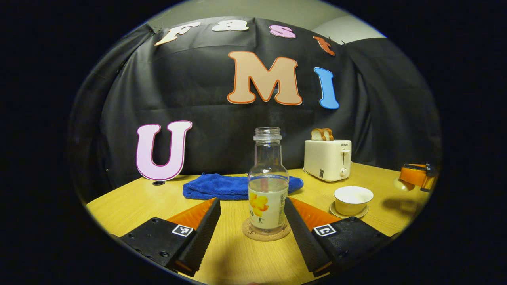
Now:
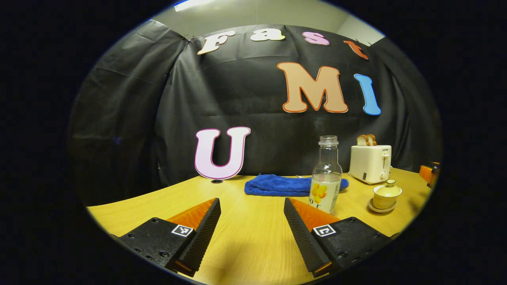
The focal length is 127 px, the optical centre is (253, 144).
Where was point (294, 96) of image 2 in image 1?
[241, 86]
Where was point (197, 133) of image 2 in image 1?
[138, 129]
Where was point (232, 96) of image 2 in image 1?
[176, 87]
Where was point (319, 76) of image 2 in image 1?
[274, 67]
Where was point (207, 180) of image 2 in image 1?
[149, 181]
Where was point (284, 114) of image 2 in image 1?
[229, 106]
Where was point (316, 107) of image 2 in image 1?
[265, 99]
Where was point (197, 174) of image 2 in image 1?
[140, 175]
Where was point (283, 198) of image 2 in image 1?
[227, 203]
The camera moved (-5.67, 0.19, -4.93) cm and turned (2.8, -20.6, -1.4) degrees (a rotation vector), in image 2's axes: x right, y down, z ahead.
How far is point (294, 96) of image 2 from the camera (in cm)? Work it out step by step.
Same point in image 1: (241, 86)
Lens distortion: too large to triangulate
Depth ≈ 53.8 cm
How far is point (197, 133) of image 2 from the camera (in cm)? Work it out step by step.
Same point in image 1: (138, 129)
Lens distortion: too large to triangulate
Depth ≈ 61.7 cm
